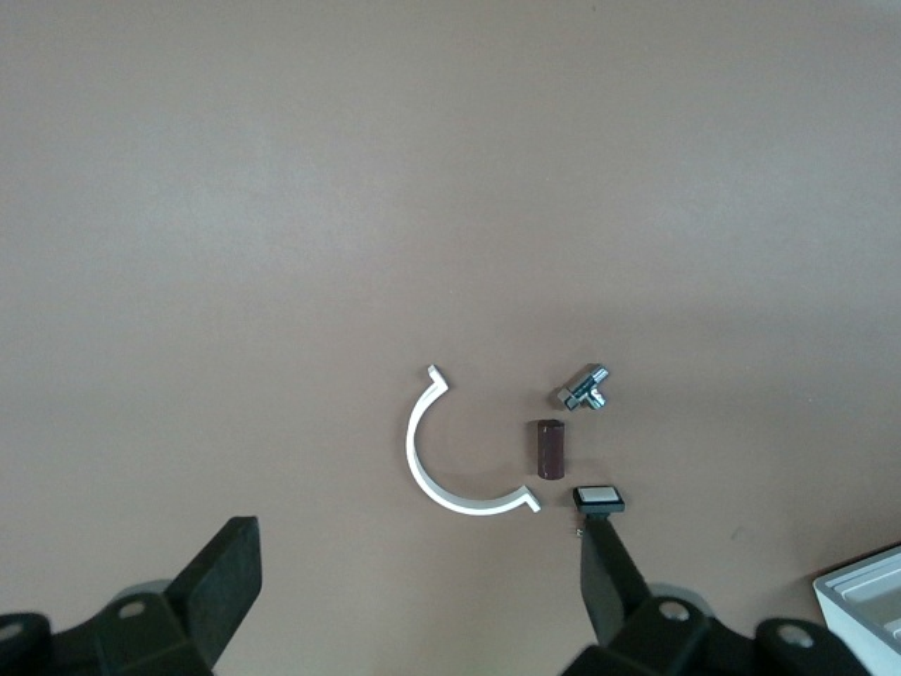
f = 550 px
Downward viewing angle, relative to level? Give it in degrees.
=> approx. 81 degrees
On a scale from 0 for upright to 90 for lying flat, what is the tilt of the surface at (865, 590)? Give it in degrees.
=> approx. 73 degrees
